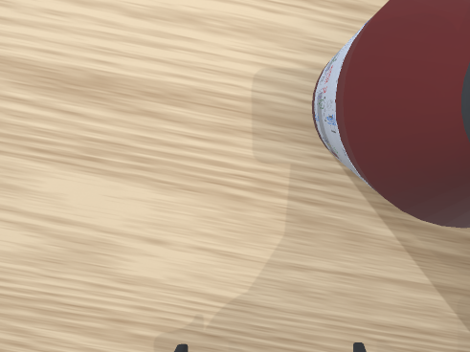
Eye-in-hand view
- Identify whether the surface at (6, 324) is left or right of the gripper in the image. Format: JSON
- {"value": "left"}
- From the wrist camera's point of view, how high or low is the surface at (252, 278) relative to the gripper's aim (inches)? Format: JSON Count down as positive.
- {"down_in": -0.6}
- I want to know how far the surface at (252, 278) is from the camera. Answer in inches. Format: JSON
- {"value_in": 7.6}
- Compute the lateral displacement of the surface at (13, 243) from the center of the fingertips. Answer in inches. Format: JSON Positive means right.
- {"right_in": -4.7}
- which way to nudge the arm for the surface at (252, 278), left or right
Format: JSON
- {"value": "left"}
